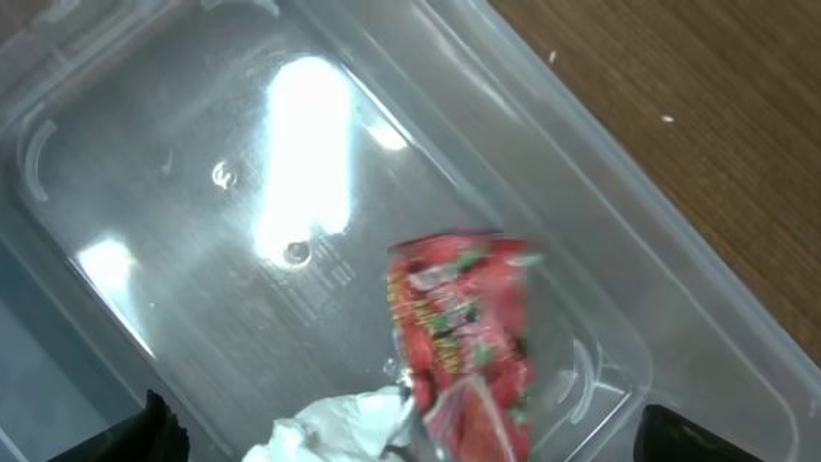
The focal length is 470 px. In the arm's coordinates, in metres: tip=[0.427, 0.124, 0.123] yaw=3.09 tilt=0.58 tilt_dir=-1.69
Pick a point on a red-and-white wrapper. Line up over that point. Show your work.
Red-and-white wrapper: pixel (462, 366)
Spot straight below the gripper: (398, 376)
Offset right in the picture: about 0.025 m
Offset up in the picture: about 0.005 m
Picture right, in the arm's axes = (cos(yaw), sin(yaw)) = (cos(3.09), sin(3.09)) = (-0.999, 0.052)
Picture up, in the arm's axes = (-sin(yaw), cos(yaw)) = (-0.052, -0.999)
Move = offset right * picture right + offset up * picture up = 0.025 * (-0.999, 0.052) + 0.005 * (-0.052, -0.999) = (-0.025, -0.004) m
Goal = tip + move = (0.427, 0.124) + (-0.025, -0.004) = (0.402, 0.120) m
Length of the move = sqrt((-0.025)^2 + (-0.004)^2) = 0.025 m
Lined up before the move (within 0.02 m)? 0.025 >= 0.02, so no
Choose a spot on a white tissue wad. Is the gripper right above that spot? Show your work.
White tissue wad: pixel (331, 459)
Spot straight below the gripper: (398, 376)
Offset right in the picture: about -0.024 m
Offset up in the picture: about -0.030 m
Picture right, in the arm's axes = (cos(yaw), sin(yaw)) = (cos(3.09), sin(3.09)) = (-0.999, 0.052)
Picture up, in the arm's axes = (-sin(yaw), cos(yaw)) = (-0.052, -0.999)
Move = offset right * picture right + offset up * picture up = -0.024 * (-0.999, 0.052) + (-0.030) * (-0.052, -0.999) = (0.026, 0.029) m
Goal = tip + move = (0.427, 0.124) + (0.026, 0.029) = (0.453, 0.153) m
Length of the move = sqrt(0.026^2 + 0.029^2) = 0.039 m
Lined up (within 0.02 m)? 0.039 >= 0.02, so no
